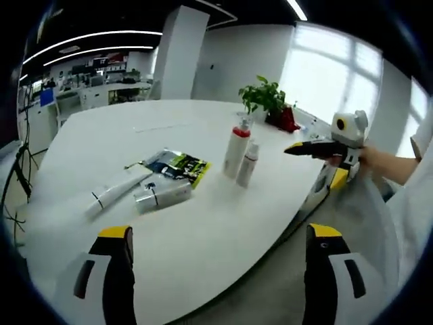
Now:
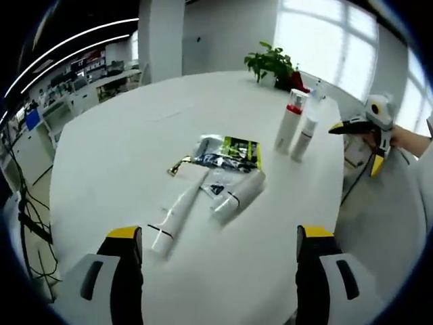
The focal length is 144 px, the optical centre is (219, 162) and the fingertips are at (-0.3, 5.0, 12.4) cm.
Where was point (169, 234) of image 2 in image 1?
[101, 204]
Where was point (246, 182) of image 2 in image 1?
[171, 186]
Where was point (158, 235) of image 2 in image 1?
[95, 201]
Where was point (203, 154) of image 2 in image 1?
[155, 162]
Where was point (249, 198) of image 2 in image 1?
[169, 201]
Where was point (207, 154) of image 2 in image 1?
[158, 162]
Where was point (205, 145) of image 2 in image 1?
[161, 156]
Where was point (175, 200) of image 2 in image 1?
[116, 184]
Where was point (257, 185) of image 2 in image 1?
[181, 192]
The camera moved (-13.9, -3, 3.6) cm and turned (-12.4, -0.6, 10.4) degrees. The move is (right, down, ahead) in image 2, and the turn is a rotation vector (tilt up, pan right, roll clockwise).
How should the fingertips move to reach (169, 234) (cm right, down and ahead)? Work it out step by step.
Same point in image 1: (101, 204)
Lens distortion: too large to triangulate
Estimated depth ≈ 18.0 cm
Right of the camera ≈ -7.2 cm
Down from the camera ≈ 10.4 cm
Offset = (right, down, depth) - fingertips = (-7.2, 10.4, 18.0) - (-0.3, 5.0, 12.4) = (-6.9, 5.4, 5.6) cm
Between the fingers? no
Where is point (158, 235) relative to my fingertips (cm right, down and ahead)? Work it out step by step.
Same point in image 1: (95, 201)
Lens distortion: too large to triangulate
Estimated depth ≈ 17.0 cm
Right of the camera ≈ -8.5 cm
Down from the camera ≈ 10.2 cm
Offset = (right, down, depth) - fingertips = (-8.5, 10.2, 17.0) - (-0.3, 5.0, 12.4) = (-8.2, 5.2, 4.6) cm
Between the fingers? no
